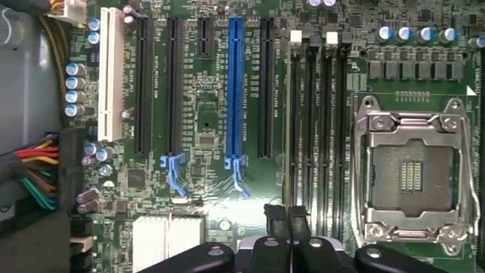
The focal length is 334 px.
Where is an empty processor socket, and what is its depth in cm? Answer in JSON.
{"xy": [411, 174], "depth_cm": 21.5}
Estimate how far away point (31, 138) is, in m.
0.202
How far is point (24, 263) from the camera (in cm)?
16.7
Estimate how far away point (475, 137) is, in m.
0.216
